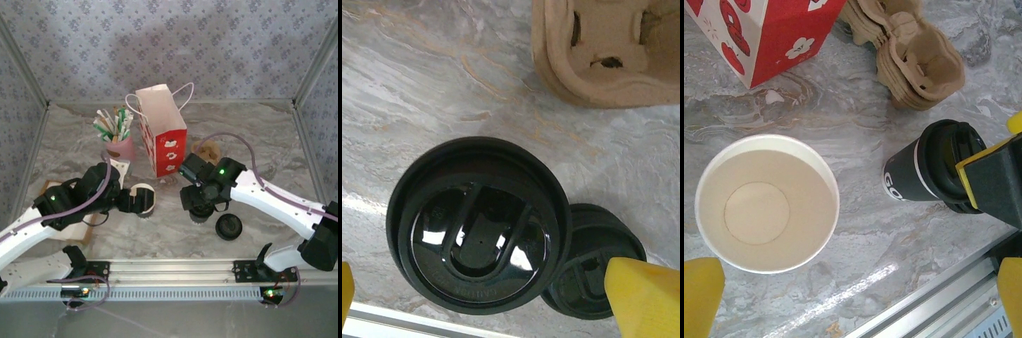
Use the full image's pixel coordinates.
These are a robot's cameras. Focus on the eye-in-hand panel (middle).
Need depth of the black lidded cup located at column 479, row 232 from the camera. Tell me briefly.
Looks like 11.6 cm.
